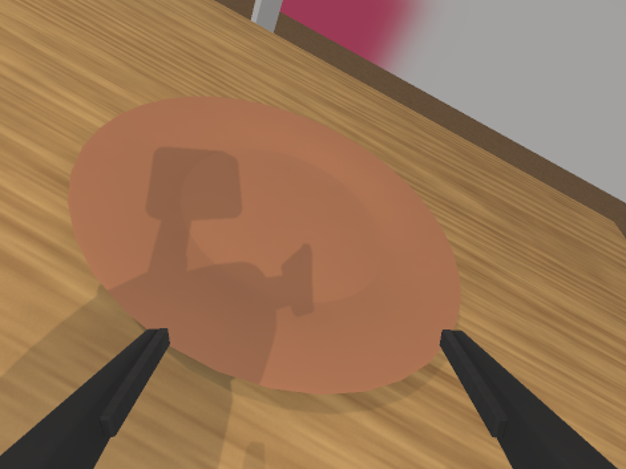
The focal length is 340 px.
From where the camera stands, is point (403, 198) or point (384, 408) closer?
point (384, 408)

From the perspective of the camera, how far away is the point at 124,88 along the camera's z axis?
0.276 meters

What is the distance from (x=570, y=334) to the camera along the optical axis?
11.09 inches

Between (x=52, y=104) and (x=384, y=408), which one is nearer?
(x=384, y=408)

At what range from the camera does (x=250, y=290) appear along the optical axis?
0.183 metres

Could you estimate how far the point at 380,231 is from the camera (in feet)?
0.883

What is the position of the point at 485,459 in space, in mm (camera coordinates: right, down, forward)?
(89, 116, 175)

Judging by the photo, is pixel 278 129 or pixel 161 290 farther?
pixel 278 129

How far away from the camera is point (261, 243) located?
211 millimetres

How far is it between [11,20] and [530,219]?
0.566 meters

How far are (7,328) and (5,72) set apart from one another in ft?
0.674

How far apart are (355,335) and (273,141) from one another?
186 mm

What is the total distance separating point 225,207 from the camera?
220 millimetres

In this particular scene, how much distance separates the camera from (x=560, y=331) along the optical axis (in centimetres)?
27.9

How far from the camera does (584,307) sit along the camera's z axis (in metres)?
0.320

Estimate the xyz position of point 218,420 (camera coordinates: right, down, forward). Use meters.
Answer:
(-0.039, 0.077, 0.140)
